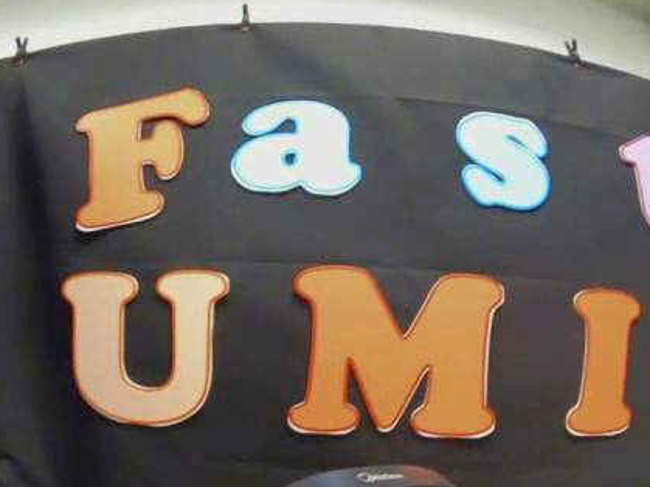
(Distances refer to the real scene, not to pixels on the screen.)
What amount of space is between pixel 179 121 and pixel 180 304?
1.329 ft

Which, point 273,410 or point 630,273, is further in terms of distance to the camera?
point 630,273

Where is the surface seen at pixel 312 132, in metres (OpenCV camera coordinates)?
(-0.016, -0.233, 0.897)

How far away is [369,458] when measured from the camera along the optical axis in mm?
731

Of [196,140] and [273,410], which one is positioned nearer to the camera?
[273,410]

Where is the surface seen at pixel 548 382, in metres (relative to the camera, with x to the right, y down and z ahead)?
(0.400, 0.244, 0.778)

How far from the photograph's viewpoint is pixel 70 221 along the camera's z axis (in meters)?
0.837

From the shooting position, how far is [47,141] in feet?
2.884

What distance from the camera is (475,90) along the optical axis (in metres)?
0.947

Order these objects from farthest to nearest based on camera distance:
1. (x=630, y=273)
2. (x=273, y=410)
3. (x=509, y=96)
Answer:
(x=509, y=96) → (x=630, y=273) → (x=273, y=410)

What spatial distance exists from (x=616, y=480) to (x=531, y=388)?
0.292m

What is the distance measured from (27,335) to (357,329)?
61.0 centimetres

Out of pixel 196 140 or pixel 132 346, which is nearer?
pixel 132 346

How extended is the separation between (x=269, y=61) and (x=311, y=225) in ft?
1.353

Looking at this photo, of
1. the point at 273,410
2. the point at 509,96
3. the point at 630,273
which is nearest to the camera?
the point at 273,410

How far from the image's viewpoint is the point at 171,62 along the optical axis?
0.946 m

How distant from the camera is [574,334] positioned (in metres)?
0.805

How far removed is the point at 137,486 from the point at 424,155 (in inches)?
33.42

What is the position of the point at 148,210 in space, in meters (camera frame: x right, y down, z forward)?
(-0.307, -0.077, 0.845)

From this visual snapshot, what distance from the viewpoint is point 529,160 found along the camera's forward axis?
0.902 metres

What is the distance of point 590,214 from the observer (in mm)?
878

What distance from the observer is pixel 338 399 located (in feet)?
2.474

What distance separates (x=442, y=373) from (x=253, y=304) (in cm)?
33.5
